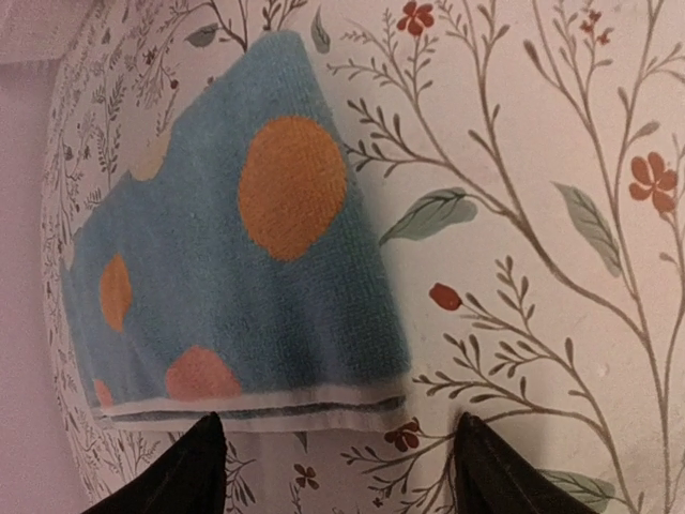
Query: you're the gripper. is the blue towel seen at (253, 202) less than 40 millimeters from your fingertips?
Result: no
